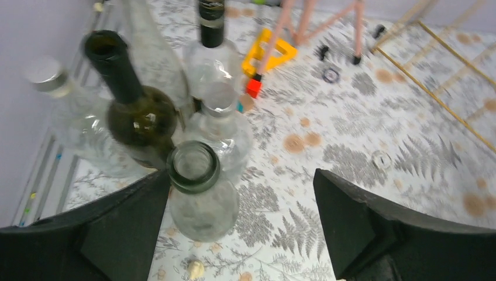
If the image's left-right axis were reversed, which side of the poker chip at (331, 75) would the bottle at (141, 117) be on: right or left?
Right.
Which half, bottom or top, does the grey cap at (47, 76) occupy after the frame is given a three-quarter turn anticlockwise?
Top.
To stop the grey cap at (47, 76) from being pushed sideways into the bottle at (141, 117), which side of the grey cap at (47, 76) should a stopper go on, right or left, as the camera sees it?
Right.
If they were exactly equal in size, which would fill more of the frame: the bottle at (141, 117) or the poker chip at (331, 75)?
The bottle.
If something moved straight from the lens to each object at the same pace, which trip, to the poker chip at (331, 75) or the bottle at (141, 117), would be slower?
The poker chip.
